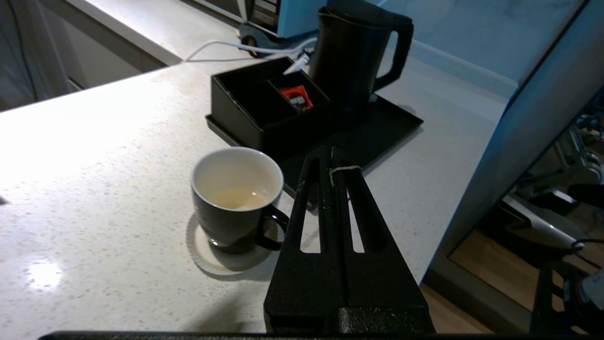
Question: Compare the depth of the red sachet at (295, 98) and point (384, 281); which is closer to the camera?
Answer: Point (384, 281)

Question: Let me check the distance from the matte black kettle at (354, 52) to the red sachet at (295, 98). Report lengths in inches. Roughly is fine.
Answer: 5 in

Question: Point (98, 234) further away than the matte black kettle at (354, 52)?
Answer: No

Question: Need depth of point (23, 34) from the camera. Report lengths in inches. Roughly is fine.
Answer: 49 in

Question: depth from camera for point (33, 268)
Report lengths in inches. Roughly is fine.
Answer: 12 in

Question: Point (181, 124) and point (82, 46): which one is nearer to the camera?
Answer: Point (181, 124)

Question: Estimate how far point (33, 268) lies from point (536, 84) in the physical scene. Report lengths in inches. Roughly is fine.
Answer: 42 in

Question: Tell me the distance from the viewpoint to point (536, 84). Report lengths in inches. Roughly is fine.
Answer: 31 in

